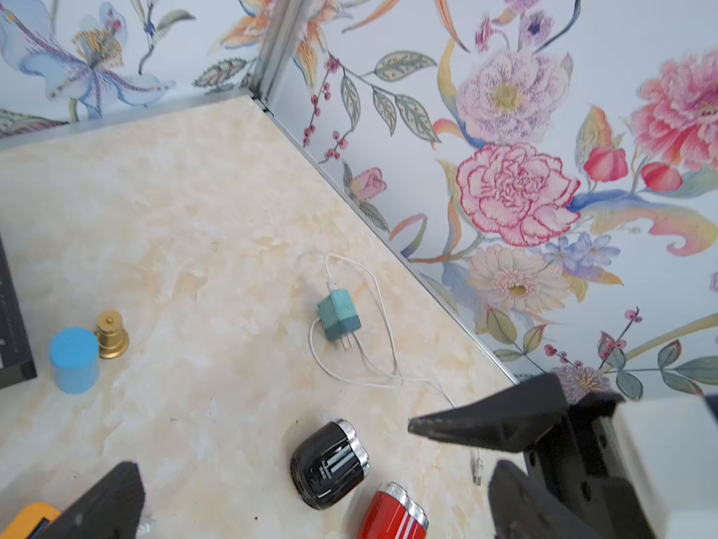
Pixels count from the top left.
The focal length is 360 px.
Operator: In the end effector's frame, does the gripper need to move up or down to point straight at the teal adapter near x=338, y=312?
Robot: Down
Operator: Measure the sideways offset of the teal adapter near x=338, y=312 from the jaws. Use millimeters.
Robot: 24 millimeters to the right
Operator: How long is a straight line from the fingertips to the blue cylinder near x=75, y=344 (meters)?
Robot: Around 0.234 meters
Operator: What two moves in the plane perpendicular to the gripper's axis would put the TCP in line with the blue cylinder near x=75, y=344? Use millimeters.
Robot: 171 millimeters to the left / 65 millimeters down
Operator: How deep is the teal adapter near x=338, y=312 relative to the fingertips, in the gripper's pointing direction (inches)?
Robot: Around 11.0 inches
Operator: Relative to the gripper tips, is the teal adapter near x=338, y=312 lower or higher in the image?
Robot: Higher
